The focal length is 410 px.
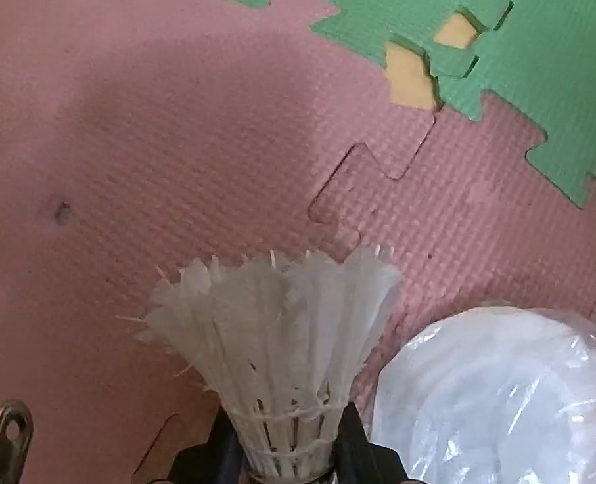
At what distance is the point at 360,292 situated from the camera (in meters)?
0.093

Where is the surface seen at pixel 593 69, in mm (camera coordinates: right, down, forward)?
(156, -101, 160)

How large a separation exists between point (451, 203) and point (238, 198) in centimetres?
7.8

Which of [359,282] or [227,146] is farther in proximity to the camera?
[227,146]

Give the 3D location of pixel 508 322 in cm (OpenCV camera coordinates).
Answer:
(7.0, 2.4, 11.8)

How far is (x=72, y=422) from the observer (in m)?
0.126

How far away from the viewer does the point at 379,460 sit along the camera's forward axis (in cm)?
8.2

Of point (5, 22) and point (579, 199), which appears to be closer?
point (579, 199)

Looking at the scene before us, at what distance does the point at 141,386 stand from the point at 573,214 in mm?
185

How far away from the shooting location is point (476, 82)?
0.154 meters

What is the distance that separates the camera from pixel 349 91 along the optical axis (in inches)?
5.98

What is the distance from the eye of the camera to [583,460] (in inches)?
3.68

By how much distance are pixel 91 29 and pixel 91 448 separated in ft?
0.630

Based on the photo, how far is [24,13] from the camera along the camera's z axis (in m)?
0.170

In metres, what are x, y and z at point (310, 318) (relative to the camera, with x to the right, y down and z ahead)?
(0.003, 0.017, 0.088)

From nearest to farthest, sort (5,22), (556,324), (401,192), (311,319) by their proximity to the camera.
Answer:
1. (311,319)
2. (556,324)
3. (401,192)
4. (5,22)

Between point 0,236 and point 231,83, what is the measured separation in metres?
0.117

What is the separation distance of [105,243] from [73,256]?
1.5 cm

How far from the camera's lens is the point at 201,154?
0.146 m

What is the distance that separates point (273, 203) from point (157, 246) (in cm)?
4.4

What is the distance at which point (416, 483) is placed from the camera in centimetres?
7.1

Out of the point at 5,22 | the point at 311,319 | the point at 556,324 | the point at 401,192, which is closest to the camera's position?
the point at 311,319

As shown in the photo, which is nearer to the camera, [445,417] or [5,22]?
[445,417]
